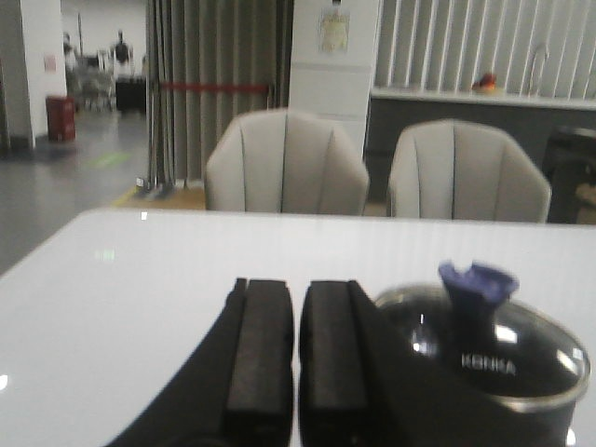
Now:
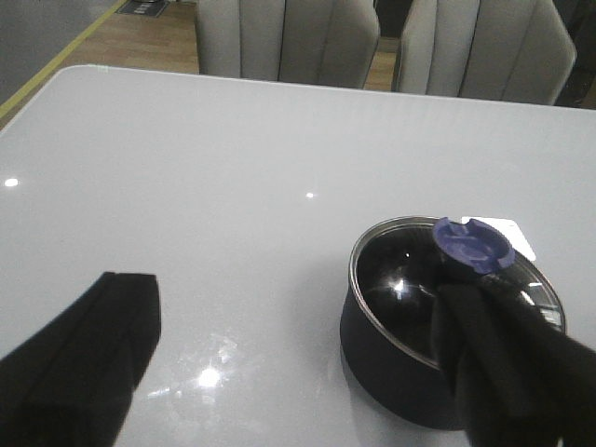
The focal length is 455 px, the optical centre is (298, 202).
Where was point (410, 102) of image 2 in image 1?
[404, 225]
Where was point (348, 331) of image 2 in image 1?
hidden
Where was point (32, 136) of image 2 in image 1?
[49, 258]
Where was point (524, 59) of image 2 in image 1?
[504, 197]
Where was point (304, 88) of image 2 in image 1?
[304, 218]
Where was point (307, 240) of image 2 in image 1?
hidden
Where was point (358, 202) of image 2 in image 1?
hidden
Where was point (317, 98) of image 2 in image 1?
[317, 224]
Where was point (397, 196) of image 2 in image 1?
hidden
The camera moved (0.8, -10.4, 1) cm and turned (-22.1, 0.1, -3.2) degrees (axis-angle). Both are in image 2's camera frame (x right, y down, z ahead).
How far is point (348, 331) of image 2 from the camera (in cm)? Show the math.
Same point in image 1: hidden, so can't triangulate
Estimated depth ≈ 38.9 cm
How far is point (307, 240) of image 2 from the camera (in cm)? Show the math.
Same point in image 1: hidden, so can't triangulate
Estimated depth ≈ 52.9 cm
